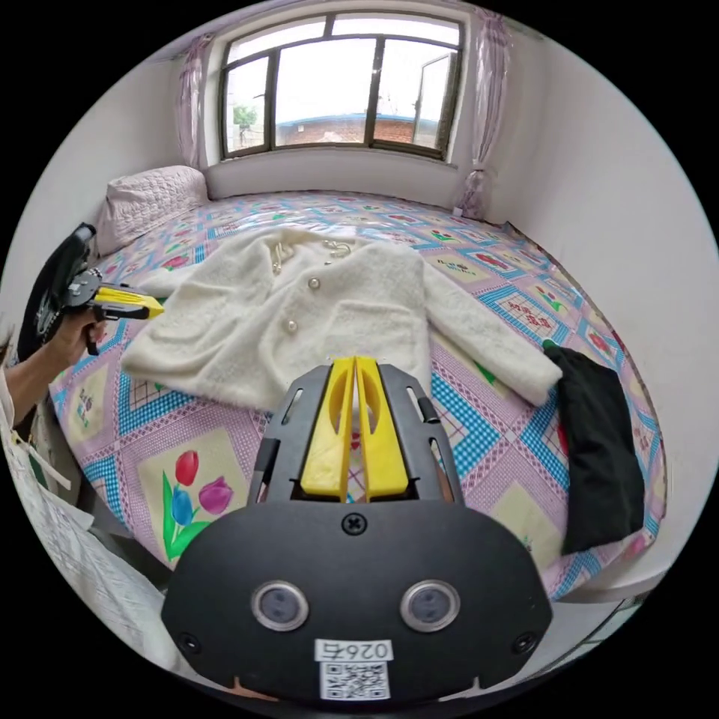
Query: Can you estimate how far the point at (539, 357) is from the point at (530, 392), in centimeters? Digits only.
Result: 8.0
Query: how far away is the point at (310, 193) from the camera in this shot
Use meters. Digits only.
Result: 1.333
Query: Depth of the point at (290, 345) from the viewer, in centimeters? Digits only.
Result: 29.2
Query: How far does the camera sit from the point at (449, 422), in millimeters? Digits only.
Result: 281
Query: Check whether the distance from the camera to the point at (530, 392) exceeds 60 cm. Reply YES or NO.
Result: NO
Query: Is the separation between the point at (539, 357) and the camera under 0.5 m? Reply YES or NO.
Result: YES
